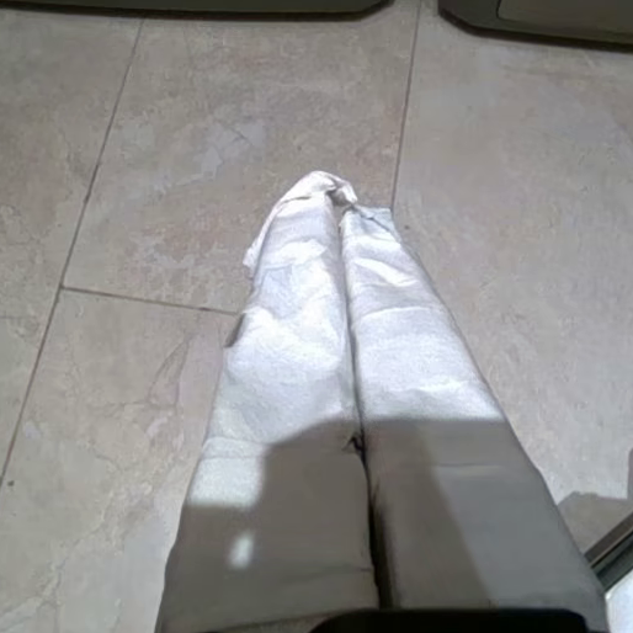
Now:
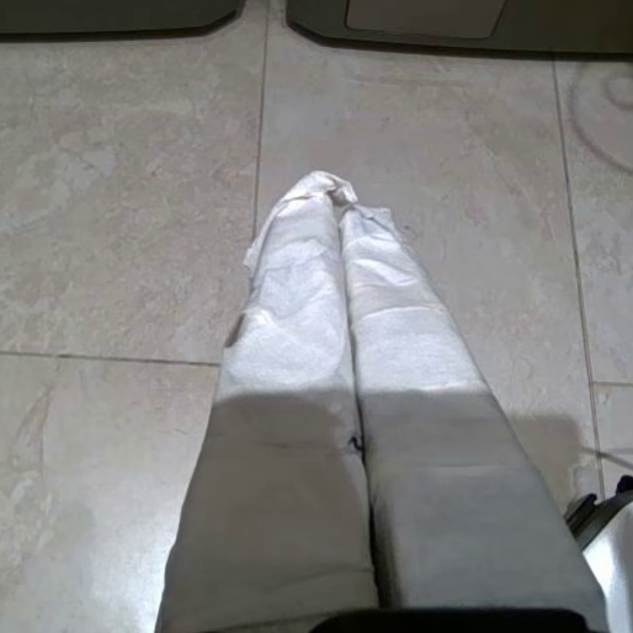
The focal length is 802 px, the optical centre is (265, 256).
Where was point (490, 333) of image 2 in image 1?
[620, 325]
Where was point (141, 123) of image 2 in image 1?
[291, 100]
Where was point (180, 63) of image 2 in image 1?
[332, 46]
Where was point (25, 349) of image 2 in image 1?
[169, 299]
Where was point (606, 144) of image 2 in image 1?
out of view
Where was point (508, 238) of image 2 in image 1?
out of view
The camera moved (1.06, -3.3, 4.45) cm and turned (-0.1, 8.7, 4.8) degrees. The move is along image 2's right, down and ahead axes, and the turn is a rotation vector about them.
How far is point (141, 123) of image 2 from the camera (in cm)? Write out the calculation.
Match in image 1: (291, 100)
Lens distortion: small
With the camera's turn undone = (291, 100) rotated by (0.1, -8.7, -4.8) degrees = (156, 101)
Disparity in y = 101 − 123 = -22 px
Pixels from centre = 101 − 256 = -155 px
Depth = (focal length × move down − pixels from centre × move ahead) ÷ disparity = (802 × (-3.3) − (-155) × 4.45) ÷ (-22) = (-2646.6 − (-689.75)) ÷ (-22) = -1956.85 ÷ (-22) = 88.9 cm
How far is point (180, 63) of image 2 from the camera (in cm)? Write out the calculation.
Match in image 1: (332, 46)
Lens distortion: small
With the camera's turn undone = (332, 46) rotated by (0.1, -8.7, -4.8) degrees = (192, 45)
Disparity in y = 45 − 63 = -18 px
Pixels from centre = 45 − 256 = -211 px
Depth = (focal length × move down − pixels from centre × move ahead) ÷ disparity = (802 × (-3.3) − (-211) × 4.45) ÷ (-18) = (-2646.6 − (-938.95)) ÷ (-18) = -1707.65 ÷ (-18) = 94.9 cm
